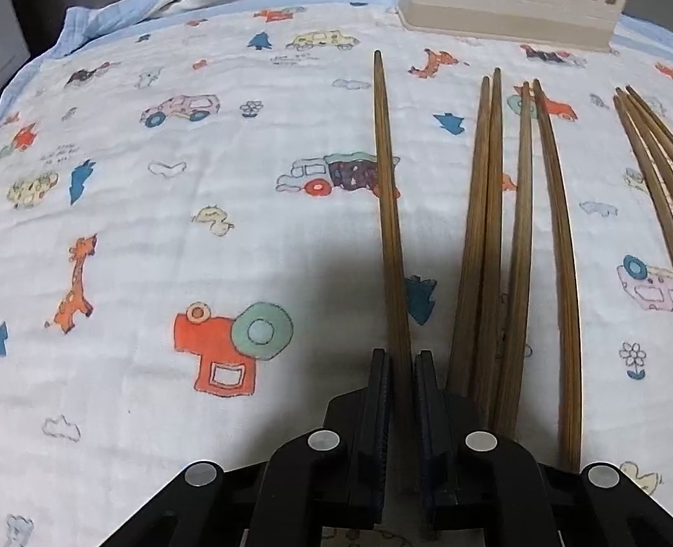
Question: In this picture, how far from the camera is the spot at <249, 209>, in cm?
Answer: Estimated at 16.6 cm.

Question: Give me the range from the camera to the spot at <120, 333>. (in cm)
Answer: Around 13.9 cm.

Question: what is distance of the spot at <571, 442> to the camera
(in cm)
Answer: About 10.6 cm from the camera.

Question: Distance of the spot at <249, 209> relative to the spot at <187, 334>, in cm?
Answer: Close to 5.9 cm.

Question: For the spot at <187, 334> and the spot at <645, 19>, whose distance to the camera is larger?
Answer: It's the spot at <645, 19>.

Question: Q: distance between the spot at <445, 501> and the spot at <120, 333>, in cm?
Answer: Somewhere around 13.1 cm.

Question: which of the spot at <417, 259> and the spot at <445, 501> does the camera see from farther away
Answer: Probably the spot at <417, 259>.

